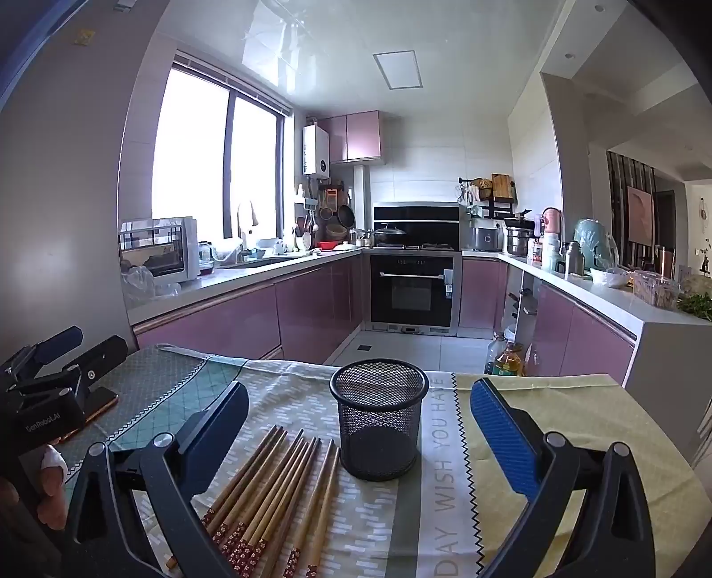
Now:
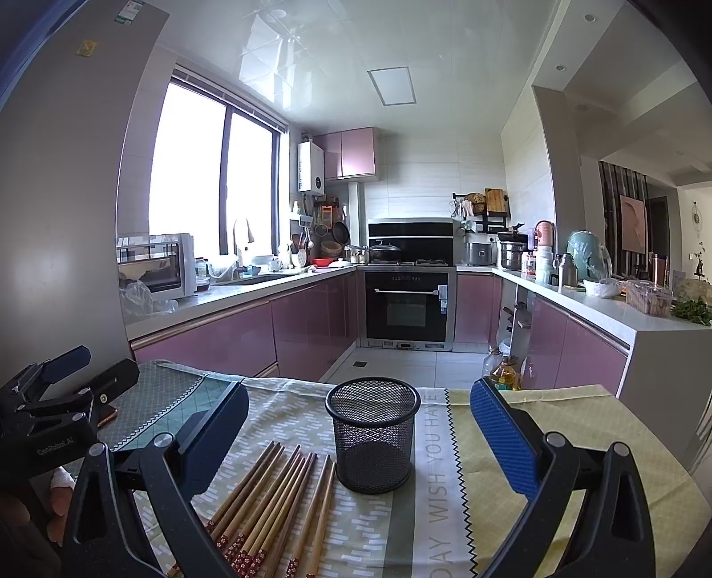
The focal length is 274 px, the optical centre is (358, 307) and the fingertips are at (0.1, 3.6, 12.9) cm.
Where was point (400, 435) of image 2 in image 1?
[406, 420]
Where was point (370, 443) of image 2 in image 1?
[375, 428]
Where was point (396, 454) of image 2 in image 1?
[402, 440]
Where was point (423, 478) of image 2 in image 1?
[430, 465]
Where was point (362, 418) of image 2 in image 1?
[368, 402]
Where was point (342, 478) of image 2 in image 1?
[346, 464]
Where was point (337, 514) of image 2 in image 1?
[340, 502]
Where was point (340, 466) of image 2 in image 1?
[344, 452]
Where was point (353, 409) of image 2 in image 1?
[358, 392]
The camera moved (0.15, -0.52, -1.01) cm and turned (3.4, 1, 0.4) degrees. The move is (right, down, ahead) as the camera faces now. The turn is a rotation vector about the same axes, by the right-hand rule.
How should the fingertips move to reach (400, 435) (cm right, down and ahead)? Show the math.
Match in image 1: (406, 420)
Lens distortion: small
Corrected for the turn = (406, 420) rotated by (-3.4, -1, -0.4) degrees = (403, 439)
Parallax in y = 439 - 435 = 4 px, too small to triangulate
Depth: about 22.0 cm
Right of the camera: about 3.7 cm
Down from the camera: about 11.3 cm
From the fingertips = (right, down, depth) - fingertips = (3.7, 11.3, 22.0) - (0.1, 3.6, 12.9) = (3.6, 7.7, 9.1) cm
Between the fingers? no
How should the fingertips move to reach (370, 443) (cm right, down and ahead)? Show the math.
Match in image 1: (375, 428)
Lens distortion: small
Corrected for the turn = (375, 428) rotated by (-3.4, -1, -0.4) degrees = (372, 448)
Parallax in y = 448 - 443 = 5 px, too small to triangulate
Depth: about 21.3 cm
Right of the camera: about 1.1 cm
Down from the camera: about 11.6 cm
From the fingertips = (right, down, depth) - fingertips = (1.1, 11.6, 21.3) - (0.1, 3.6, 12.9) = (1.0, 8.0, 8.4) cm
Between the fingers? no
